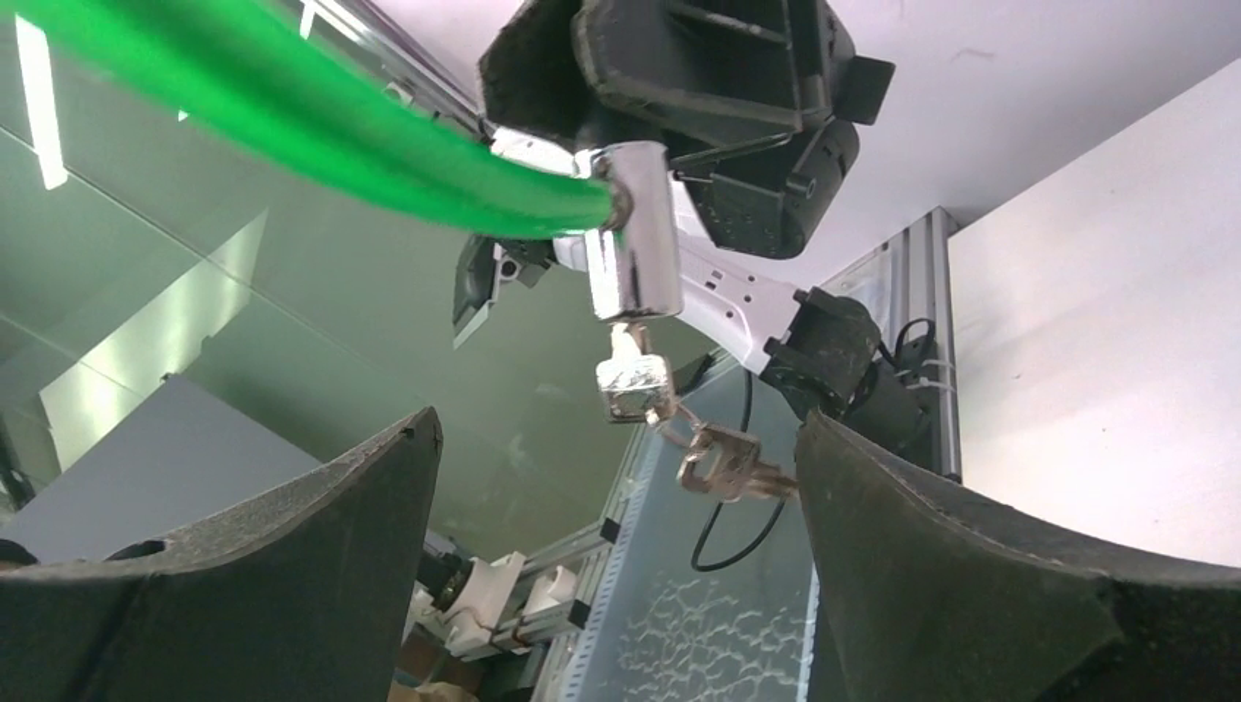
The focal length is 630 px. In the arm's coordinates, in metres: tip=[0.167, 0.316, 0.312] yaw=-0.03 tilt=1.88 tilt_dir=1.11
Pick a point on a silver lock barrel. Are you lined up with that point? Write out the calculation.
Silver lock barrel: at (635, 243)
Going straight down, the gripper lands at: (618, 422)
Gap right in the picture ≈ 0.035 m
Gap up in the picture ≈ 0.006 m
Picture right, in the arm's axes = (cos(yaw), sin(yaw)) = (cos(-0.03), sin(-0.03)) = (1.000, -0.030)
Picture up, in the arm's axes = (-sin(yaw), cos(yaw)) = (0.030, 1.000)
Move = gap right * picture right + gap up * picture up = 0.035 * (1.000, -0.030) + 0.006 * (0.030, 1.000) = (0.035, 0.005) m
New position = tip + move = (0.167, 0.316) + (0.035, 0.005) = (0.202, 0.321) m
Distance to move = sqrt(0.035^2 + 0.005^2) = 0.035 m
Lined up (within 0.02 m)? 0.035 >= 0.02, so no
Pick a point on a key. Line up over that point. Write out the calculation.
Key: at (632, 383)
Going straight down, the gripper lands at: (618, 422)
Gap right in the picture ≈ 0.010 m
Gap up in the picture ≈ 0.002 m
Picture right, in the arm's axes = (cos(yaw), sin(yaw)) = (cos(-0.03), sin(-0.03)) = (1.000, -0.030)
Picture up, in the arm's axes = (-sin(yaw), cos(yaw)) = (0.030, 1.000)
Move = gap right * picture right + gap up * picture up = 0.010 * (1.000, -0.030) + 0.002 * (0.030, 1.000) = (0.010, 0.002) m
New position = tip + move = (0.167, 0.316) + (0.010, 0.002) = (0.177, 0.318) m
Distance to move = sqrt(0.010^2 + 0.002^2) = 0.010 m
Lined up to begin with (within 0.02 m)? 0.010 < 0.02, so yes
